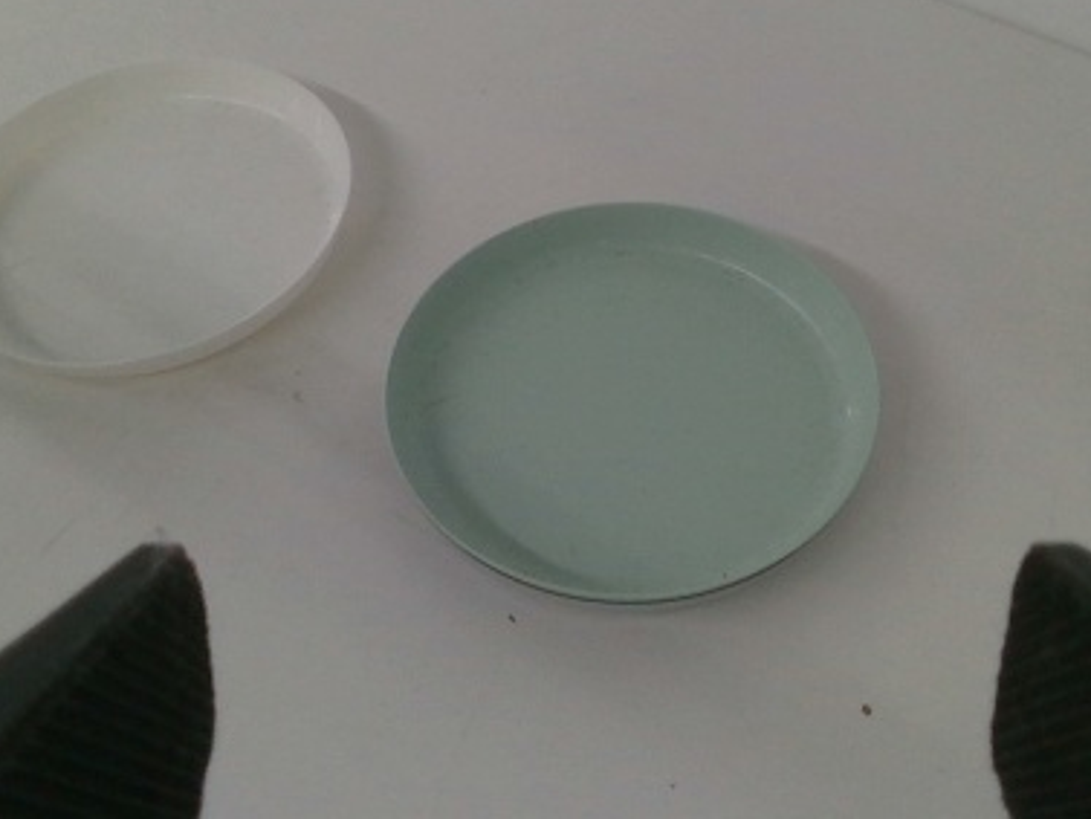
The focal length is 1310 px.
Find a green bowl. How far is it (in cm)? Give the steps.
Pixel: (620, 403)
Endpoints: (386, 403), (878, 403)
Size in pixels = 878 − 386 = 492 px
True size ≈ 18.8 cm
Distance = focal length × true size / size in pixels = 1310 × 18.8 / 492 = 50.1 cm
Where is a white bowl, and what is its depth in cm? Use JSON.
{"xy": [146, 212], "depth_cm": 59.7}
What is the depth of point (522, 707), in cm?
44.4
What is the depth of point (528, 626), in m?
0.46
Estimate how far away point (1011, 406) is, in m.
0.50
